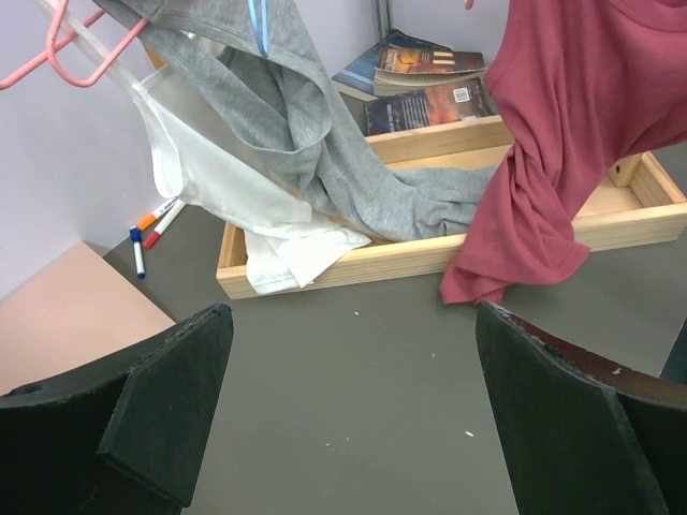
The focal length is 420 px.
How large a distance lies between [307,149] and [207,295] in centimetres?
27.0

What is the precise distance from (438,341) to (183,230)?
43.4 cm

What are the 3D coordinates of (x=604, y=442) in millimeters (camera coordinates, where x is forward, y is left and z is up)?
(72, -44, -32)

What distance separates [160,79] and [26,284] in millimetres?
435

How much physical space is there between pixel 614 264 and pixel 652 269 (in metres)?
0.039

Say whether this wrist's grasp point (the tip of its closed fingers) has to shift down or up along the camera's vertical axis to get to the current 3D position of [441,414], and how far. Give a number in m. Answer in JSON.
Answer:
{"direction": "down", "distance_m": 0.142}

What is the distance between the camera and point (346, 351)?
49.1 centimetres

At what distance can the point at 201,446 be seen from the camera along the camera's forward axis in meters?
0.121

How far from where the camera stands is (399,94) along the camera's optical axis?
75.7cm

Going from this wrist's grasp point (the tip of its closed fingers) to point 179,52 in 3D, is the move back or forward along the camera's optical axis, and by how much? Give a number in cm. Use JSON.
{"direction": "forward", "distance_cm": 18.5}

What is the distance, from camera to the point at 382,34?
0.903 metres

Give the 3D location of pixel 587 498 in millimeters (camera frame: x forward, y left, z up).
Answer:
(78, -45, -45)

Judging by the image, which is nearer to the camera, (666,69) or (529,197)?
(666,69)

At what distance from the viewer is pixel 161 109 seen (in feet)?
1.100

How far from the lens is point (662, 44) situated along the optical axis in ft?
1.112

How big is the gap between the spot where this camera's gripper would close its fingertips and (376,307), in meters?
0.376

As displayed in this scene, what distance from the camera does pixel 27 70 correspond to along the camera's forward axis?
0.245 metres

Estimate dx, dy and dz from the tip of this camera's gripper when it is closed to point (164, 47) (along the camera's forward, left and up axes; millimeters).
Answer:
(175, 145, 183)

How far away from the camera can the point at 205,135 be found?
1.249ft

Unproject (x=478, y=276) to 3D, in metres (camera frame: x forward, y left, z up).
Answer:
(0.478, -0.147, -0.021)

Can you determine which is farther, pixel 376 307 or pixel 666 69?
pixel 376 307

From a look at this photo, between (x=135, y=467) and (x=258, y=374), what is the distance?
421mm

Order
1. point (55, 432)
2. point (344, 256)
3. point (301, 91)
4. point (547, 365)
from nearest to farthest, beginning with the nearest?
point (55, 432), point (547, 365), point (301, 91), point (344, 256)

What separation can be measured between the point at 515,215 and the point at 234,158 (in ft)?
0.952

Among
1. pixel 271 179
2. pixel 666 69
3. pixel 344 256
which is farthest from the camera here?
pixel 344 256

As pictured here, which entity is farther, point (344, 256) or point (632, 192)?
point (632, 192)

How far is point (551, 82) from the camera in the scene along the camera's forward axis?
393 millimetres
